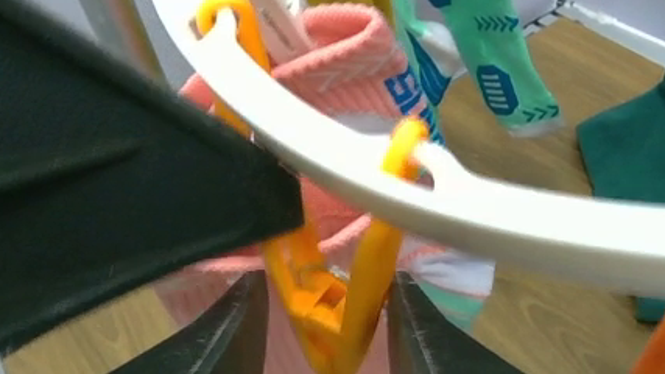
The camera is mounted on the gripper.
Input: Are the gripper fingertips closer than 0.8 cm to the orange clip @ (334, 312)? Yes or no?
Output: no
